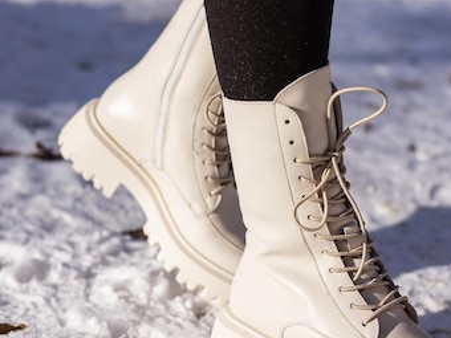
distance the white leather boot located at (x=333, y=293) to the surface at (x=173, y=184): 0.3 m
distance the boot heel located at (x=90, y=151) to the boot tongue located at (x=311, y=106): 0.3 m
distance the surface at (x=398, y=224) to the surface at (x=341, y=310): 0.5 m
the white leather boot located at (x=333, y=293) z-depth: 1.3 m
